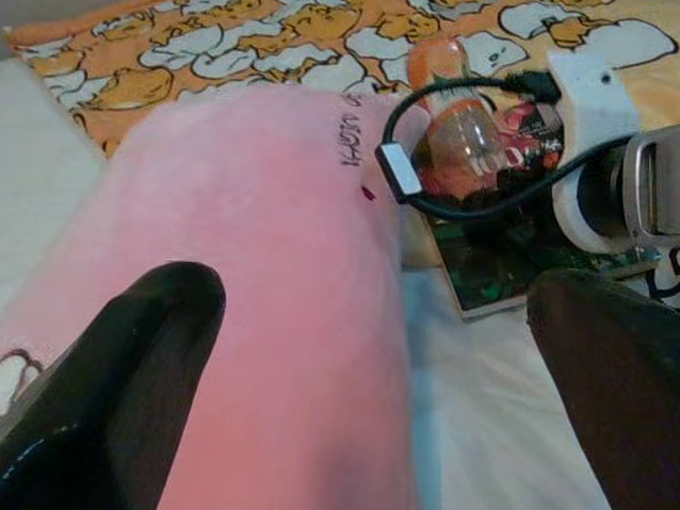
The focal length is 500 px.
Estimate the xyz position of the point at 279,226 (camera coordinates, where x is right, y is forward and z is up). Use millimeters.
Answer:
(-29, 239, 13)

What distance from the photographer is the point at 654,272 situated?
33.8 centimetres

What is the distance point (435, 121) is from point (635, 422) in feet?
1.053

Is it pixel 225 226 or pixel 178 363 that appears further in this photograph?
pixel 225 226

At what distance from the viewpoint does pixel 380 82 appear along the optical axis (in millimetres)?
644

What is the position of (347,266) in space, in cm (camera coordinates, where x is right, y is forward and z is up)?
(0.3, 23.3, -0.5)

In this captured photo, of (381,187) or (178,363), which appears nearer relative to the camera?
(178,363)

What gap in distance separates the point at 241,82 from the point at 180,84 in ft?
0.333

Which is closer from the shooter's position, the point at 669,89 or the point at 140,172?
the point at 140,172

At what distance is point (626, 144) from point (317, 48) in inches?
23.49

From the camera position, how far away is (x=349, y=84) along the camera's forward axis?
2.145 ft

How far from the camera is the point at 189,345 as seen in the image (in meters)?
0.085

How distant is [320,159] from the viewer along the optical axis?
0.895 feet

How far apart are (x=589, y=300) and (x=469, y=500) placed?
23.3cm

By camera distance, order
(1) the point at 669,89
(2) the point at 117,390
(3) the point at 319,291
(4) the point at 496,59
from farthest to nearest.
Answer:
(4) the point at 496,59 → (1) the point at 669,89 → (3) the point at 319,291 → (2) the point at 117,390

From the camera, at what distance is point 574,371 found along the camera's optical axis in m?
0.087

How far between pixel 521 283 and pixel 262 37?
0.666 meters

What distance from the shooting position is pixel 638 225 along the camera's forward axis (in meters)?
0.234

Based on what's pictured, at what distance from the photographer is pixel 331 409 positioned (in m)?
0.193

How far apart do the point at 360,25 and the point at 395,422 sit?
74.7 cm

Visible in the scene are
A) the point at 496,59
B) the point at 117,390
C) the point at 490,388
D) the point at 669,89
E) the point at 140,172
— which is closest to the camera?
the point at 117,390

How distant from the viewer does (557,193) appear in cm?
27.4

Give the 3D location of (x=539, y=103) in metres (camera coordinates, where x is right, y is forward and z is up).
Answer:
(0.115, 0.287, 0.087)
